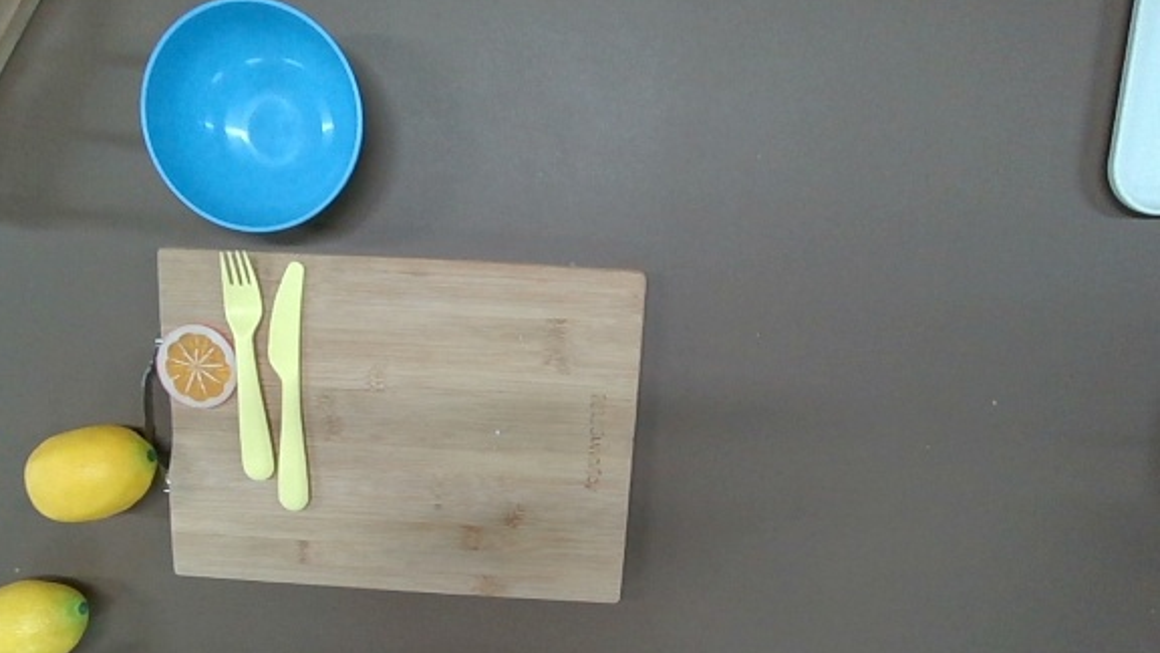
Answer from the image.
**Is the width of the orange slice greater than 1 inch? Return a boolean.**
True

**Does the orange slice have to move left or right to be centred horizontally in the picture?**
Right

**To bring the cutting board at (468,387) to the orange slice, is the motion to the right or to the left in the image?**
Left

